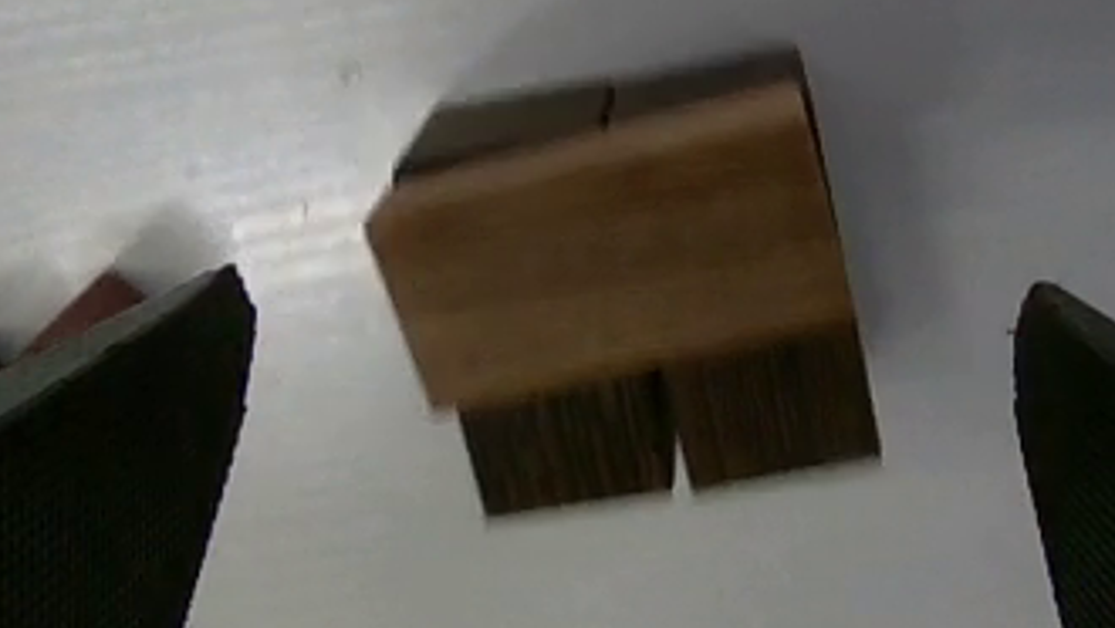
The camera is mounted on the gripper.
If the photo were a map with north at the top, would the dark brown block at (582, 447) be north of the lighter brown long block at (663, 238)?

no

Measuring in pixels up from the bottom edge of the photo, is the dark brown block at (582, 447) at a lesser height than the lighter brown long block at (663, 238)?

yes

